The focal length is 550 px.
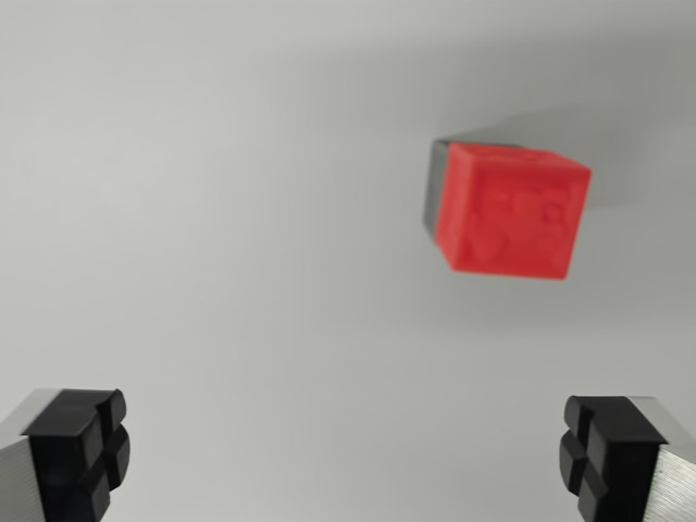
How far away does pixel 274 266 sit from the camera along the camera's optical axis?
37.0 centimetres

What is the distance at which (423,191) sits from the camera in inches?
14.01

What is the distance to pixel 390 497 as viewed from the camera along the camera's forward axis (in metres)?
0.428

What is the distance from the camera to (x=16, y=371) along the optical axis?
0.390m

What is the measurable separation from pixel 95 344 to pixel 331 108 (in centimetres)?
22.9

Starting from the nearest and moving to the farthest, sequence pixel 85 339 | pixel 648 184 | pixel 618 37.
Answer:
pixel 618 37
pixel 648 184
pixel 85 339

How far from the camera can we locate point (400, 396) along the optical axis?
1.315 ft

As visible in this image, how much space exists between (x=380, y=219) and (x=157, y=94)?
0.157 m

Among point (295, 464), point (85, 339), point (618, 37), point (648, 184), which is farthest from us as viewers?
point (295, 464)

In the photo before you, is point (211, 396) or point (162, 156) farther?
point (211, 396)

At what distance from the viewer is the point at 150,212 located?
1.173 feet

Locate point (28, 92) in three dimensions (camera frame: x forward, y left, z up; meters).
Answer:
(0.335, 0.198, 0.102)

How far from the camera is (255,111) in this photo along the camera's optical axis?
1.114ft

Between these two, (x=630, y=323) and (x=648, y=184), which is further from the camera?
(x=630, y=323)

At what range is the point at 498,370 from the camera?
39.6 centimetres

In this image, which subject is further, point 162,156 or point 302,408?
point 302,408

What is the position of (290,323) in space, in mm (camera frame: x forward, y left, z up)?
(382, 46, -42)

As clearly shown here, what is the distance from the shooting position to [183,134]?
13.50 inches

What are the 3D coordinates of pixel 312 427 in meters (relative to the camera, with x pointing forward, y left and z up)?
(0.408, 0.032, -0.122)

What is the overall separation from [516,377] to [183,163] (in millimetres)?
272

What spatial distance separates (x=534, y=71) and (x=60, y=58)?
0.283 metres

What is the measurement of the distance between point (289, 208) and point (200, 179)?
59 millimetres

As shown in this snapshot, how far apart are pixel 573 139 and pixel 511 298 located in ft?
0.363
